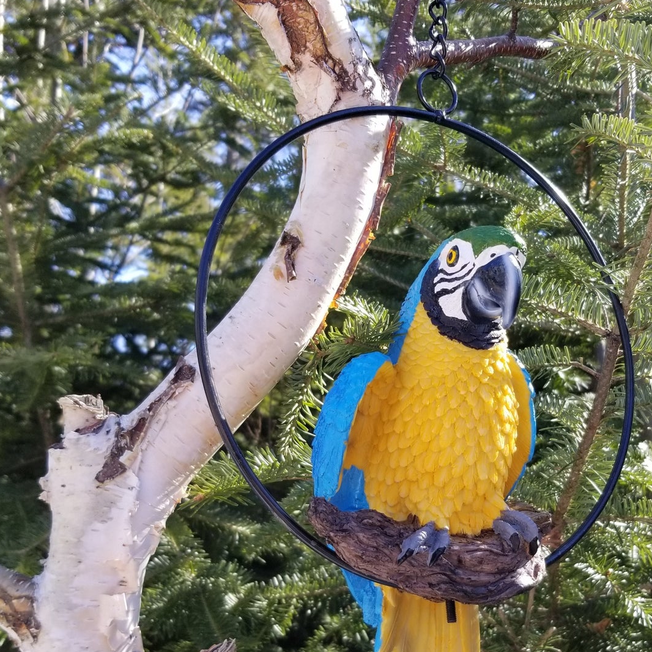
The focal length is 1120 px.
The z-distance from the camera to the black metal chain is 0.646 m.
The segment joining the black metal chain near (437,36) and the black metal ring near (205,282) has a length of 0.204 m.
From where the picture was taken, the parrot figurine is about 0.648 m away.
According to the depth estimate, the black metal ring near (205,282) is 0.584 m from the camera.
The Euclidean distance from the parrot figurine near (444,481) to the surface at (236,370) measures 0.137 m.
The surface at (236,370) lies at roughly 0.650 m from the camera.
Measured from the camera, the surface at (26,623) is 0.645 m away.
